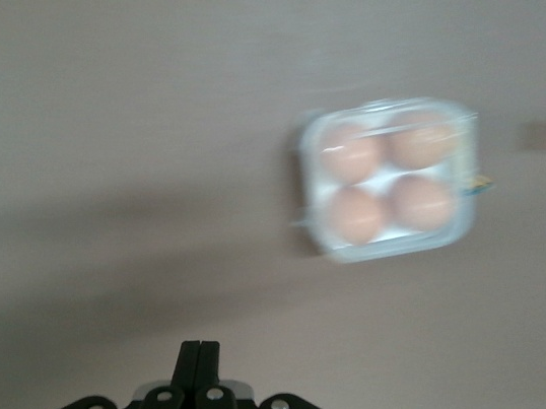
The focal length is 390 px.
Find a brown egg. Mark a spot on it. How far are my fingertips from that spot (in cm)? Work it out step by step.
Where the fingertips would meet: at (200, 364), depth ≈ 16.4 cm
Brown egg: at (421, 200), depth ≈ 27.1 cm
Ahead = object depth - fingertip depth = 27.1 - 16.4 = 10.7 cm
Right of the fingertips ≈ 14.6 cm
Down from the fingertips ≈ -7.3 cm
Straight-line distance = sqrt(ahead^2 + right^2 + down^2) = sqrt(10.7^2 + 14.6^2 + (-7.3)^2) = 19.5 cm
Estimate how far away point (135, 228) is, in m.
0.301
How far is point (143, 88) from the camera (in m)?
0.280
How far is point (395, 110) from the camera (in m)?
0.276
